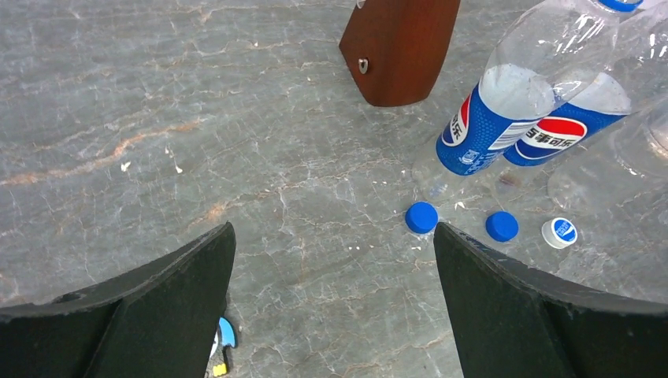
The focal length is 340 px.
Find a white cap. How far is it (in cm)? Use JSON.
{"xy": [560, 232], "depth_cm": 34.7}
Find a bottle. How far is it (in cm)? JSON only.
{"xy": [553, 50], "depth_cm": 18.9}
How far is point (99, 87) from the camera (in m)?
0.346
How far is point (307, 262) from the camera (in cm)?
30.4
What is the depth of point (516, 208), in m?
0.369
